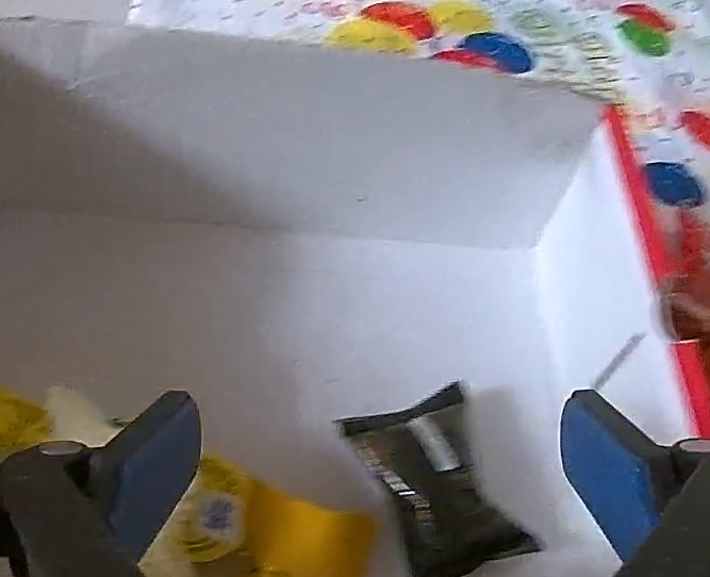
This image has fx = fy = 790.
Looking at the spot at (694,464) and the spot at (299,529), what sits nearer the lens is the spot at (694,464).
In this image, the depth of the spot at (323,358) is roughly 0.35 m.
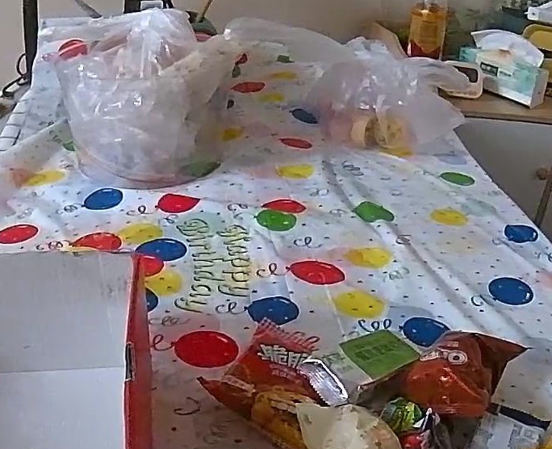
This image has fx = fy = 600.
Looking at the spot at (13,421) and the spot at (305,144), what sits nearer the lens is the spot at (13,421).
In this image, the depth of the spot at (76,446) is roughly 0.39 m.
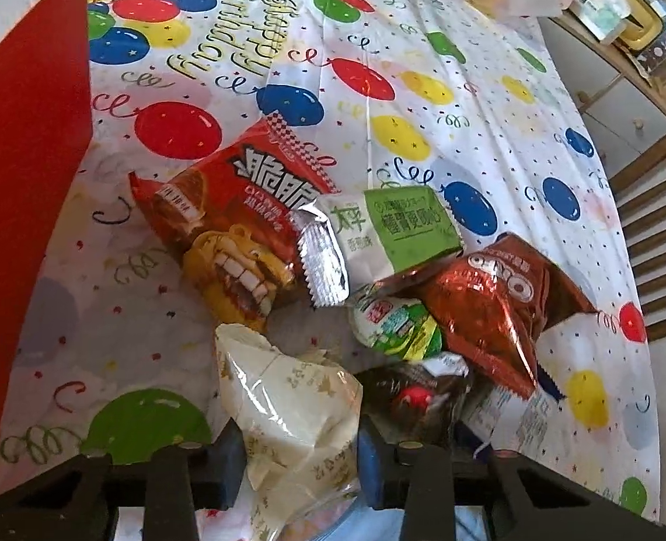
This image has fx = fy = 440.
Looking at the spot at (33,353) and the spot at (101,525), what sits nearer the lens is the spot at (101,525).
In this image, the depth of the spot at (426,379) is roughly 0.18 m.
